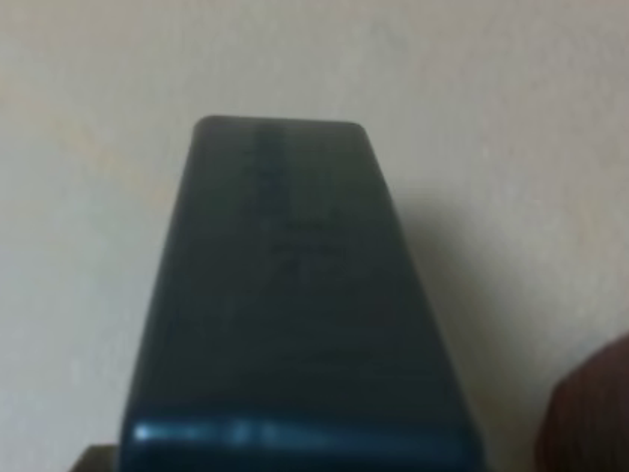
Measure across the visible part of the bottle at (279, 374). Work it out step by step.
Actual size: about 3.3 cm
Edge pixels: (136, 371), (455, 379)
Size in the image = sqrt((455 - 136)^2 + (379 - 371)^2) = 319 px
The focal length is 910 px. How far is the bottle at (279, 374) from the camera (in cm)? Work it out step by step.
Depth = focal length * actual size / size in the image = 910 * 3.3 / 319 = 9.4 cm
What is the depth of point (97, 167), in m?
0.239
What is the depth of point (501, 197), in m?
0.227
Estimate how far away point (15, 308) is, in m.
0.248
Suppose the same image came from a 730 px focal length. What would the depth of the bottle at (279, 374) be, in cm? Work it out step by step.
Depth = focal length * actual size / size in the image = 730 * 3.3 / 319 = 7.6 cm
